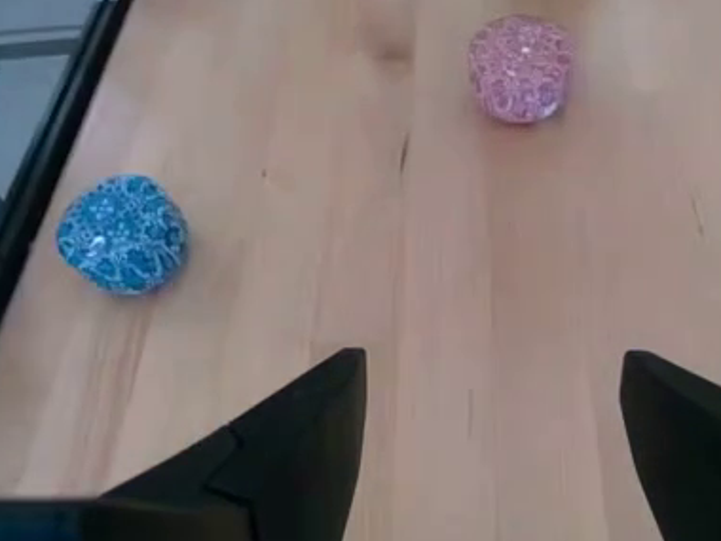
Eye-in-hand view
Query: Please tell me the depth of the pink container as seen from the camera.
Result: 35.4 centimetres
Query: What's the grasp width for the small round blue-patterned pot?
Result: 6.4 centimetres
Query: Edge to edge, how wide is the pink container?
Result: 5.7 centimetres
